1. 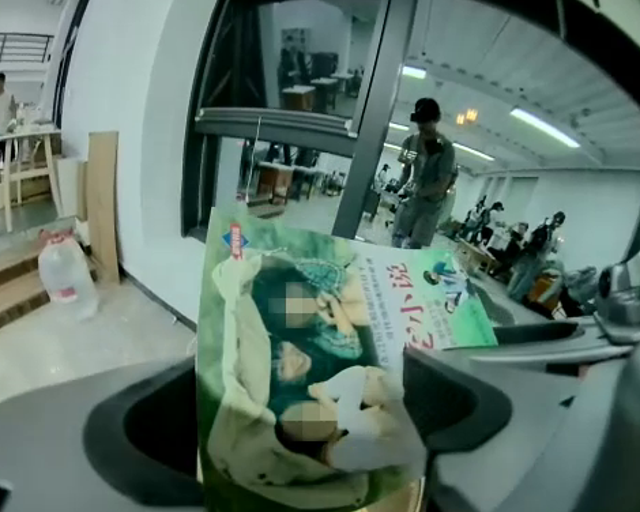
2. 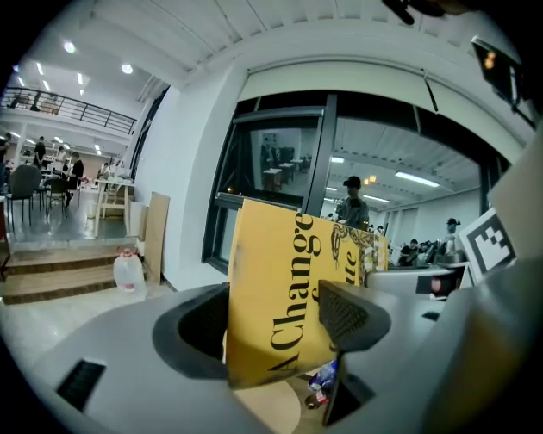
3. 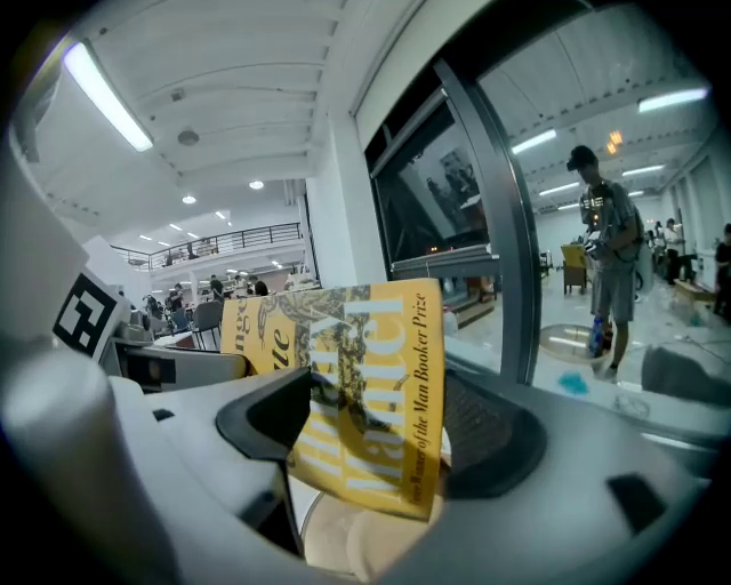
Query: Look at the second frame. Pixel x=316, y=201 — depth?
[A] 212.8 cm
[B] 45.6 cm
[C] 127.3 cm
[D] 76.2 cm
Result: D
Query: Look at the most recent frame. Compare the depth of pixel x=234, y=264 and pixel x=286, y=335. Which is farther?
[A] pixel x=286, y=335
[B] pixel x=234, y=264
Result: B
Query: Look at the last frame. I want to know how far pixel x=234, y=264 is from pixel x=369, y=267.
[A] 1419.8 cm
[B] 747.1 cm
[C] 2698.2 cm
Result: B
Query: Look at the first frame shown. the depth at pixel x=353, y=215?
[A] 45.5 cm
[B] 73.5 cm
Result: B
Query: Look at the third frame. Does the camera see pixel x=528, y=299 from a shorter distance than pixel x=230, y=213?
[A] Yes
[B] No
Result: A
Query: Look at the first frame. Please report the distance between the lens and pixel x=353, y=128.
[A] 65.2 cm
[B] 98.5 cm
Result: A
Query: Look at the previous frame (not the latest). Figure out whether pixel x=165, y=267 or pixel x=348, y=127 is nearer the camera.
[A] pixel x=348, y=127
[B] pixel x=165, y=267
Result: B
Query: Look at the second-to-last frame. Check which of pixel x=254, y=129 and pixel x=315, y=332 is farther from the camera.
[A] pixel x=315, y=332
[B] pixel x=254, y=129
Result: B
